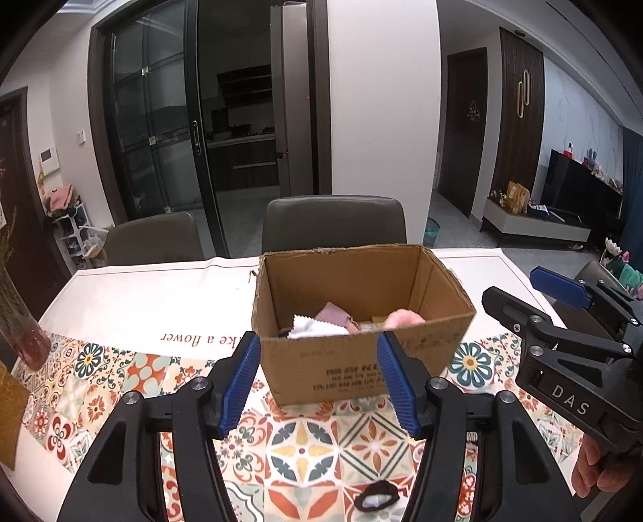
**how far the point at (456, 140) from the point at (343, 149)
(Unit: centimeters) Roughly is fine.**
240 centimeters.

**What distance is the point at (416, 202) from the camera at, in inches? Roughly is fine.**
53 inches.

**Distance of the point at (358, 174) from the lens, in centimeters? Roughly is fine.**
126 centimeters.

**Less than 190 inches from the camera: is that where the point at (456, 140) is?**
Yep.

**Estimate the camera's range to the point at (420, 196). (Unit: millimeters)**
1322 millimeters.

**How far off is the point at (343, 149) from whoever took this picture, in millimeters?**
1170 millimeters.

